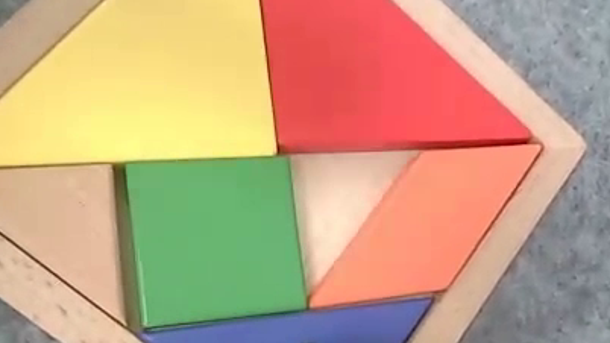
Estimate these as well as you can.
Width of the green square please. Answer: 3.5 centimeters
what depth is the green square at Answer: 15.1 centimeters
